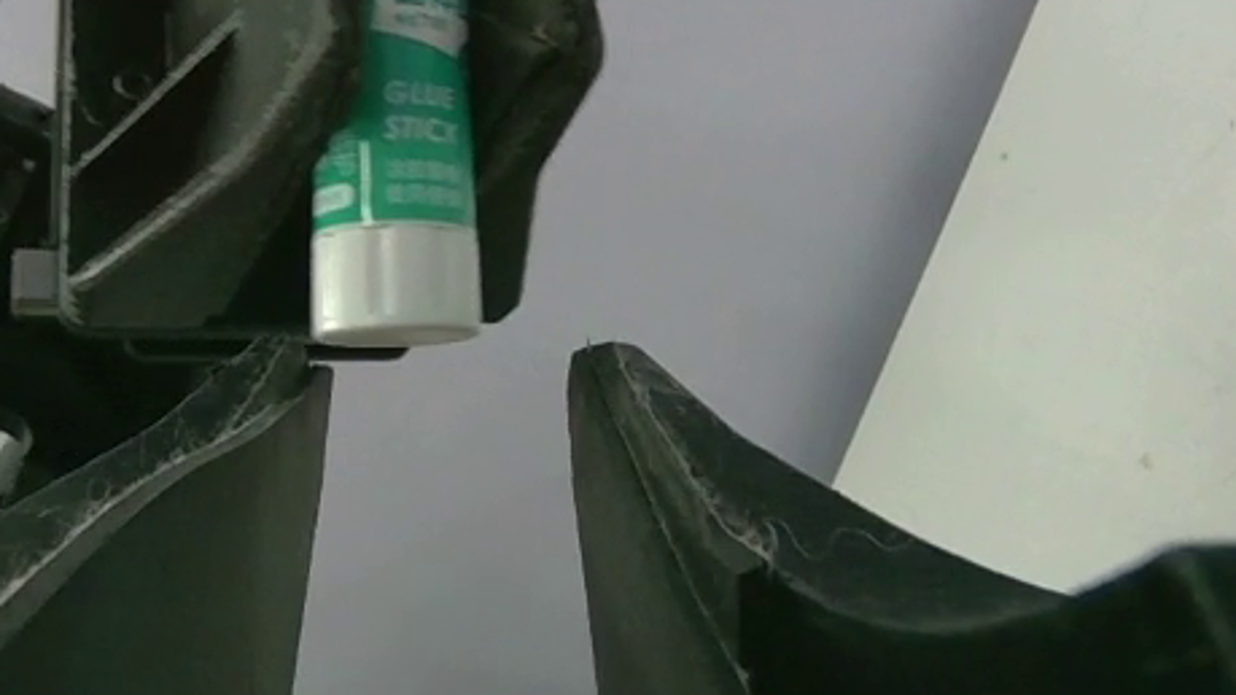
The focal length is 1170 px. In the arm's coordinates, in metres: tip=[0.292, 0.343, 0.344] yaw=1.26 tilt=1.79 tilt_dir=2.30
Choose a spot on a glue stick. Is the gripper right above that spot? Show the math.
Glue stick: pixel (394, 197)
Going straight down, the gripper lands: right of the image
Error right in the image ≈ 0.019 m (measured parallel to the ground, though from here the point appears left of the landing spot)
Error up in the image ≈ -0.007 m
Image right, in the arm's axes = (cos(yaw), sin(yaw)) = (cos(1.26), sin(1.26)) = (0.306, 0.952)
Image up, in the arm's axes = (-sin(yaw), cos(yaw)) = (-0.952, 0.306)
Move = error right × image right + error up × image up = 0.019 × (0.306, 0.952) + (-0.007) × (-0.952, 0.306) = (0.012, 0.016) m
Target = tip + move = (0.292, 0.343) + (0.012, 0.016) = (0.304, 0.359) m
Length of the move = √(0.012² + 0.016²) = 0.02000 m
Lined up (within 0.02 m)? 0.02000 ≥ 0.02, so no
